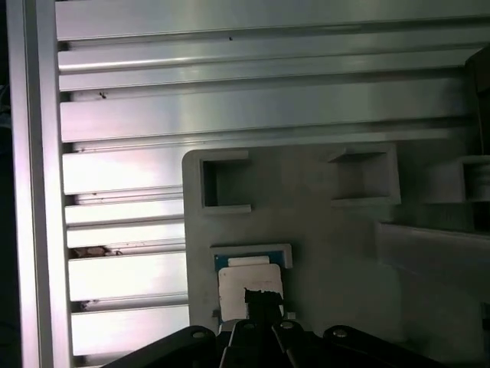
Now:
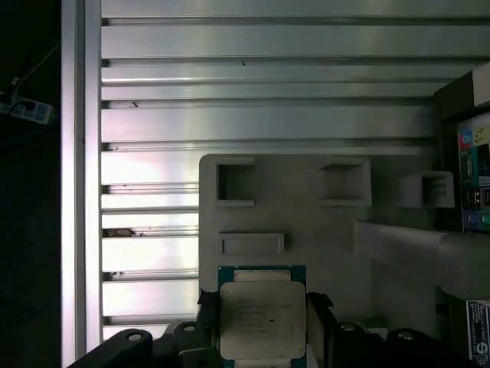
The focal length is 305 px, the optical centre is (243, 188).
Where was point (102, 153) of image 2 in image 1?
[64, 156]
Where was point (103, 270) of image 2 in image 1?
[72, 298]
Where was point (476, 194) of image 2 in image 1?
out of view
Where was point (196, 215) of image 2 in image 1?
[182, 225]
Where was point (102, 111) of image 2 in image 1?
[62, 105]
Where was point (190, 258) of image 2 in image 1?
[178, 279]
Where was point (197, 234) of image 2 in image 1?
[184, 250]
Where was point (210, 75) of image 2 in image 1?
[192, 54]
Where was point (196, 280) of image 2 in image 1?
[186, 306]
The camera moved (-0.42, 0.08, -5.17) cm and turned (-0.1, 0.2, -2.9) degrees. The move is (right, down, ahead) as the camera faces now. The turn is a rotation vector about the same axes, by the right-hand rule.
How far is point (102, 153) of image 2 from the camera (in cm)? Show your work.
Same point in image 1: (64, 156)
Lens distortion: small
Without the rotation = (64, 156) rotated by (0.1, -0.2, 2.9) degrees = (64, 146)
Disparity in x = 64 - 102 = -38 px
Pixels from centre = 64 - 243 = -179 px
Depth = (focal length * move right - pixels from centre * move ahead) / disparity = (305 * (-0.42) - (-179) * (-5.17)) / (-38) = (-128.1 - 925.43) / (-38) = -1053.53 / (-38) = 27.7 cm
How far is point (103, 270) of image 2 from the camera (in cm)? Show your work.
Same point in image 1: (72, 298)
Lens distortion: small
Without the rotation = (72, 298) rotated by (0.1, -0.2, 2.9) degrees = (65, 289)
Disparity in x = 65 - 103 = -38 px
Pixels from centre = 65 - 243 = -178 px
Depth = (focal length * move right - pixels from centre * move ahead) / disparity = (305 * (-0.42) - (-178) * (-5.17)) / (-38) = (-128.1 - 920.26) / (-38) = -1048.36 / (-38) = 27.6 cm
